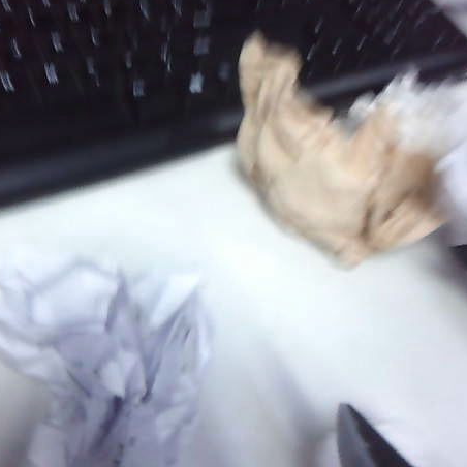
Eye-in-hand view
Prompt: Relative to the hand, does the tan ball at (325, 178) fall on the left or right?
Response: right

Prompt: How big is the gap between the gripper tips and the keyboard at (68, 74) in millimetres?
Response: 170 mm

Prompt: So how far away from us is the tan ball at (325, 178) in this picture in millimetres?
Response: 185 mm

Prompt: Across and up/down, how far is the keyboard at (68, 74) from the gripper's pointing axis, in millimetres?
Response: left: 53 mm; up: 33 mm

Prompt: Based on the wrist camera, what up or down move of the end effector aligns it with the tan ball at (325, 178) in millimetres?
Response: up: 4 mm

